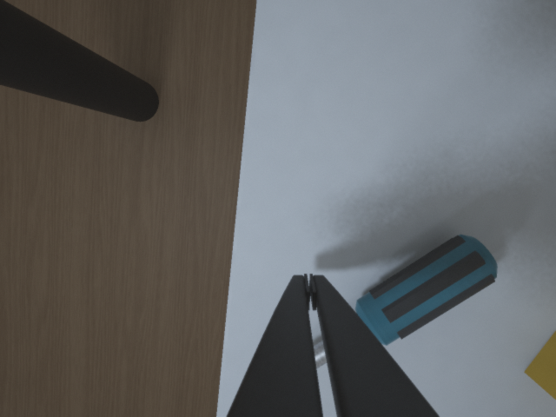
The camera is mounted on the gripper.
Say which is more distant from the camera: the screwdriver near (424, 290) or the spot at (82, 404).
the spot at (82, 404)
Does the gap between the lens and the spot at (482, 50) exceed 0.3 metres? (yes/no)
no
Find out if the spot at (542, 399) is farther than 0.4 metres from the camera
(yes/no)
no
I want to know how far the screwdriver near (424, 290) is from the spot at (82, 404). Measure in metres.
1.032 metres
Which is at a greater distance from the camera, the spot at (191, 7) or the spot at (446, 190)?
the spot at (191, 7)
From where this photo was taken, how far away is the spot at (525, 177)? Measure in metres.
0.166 metres
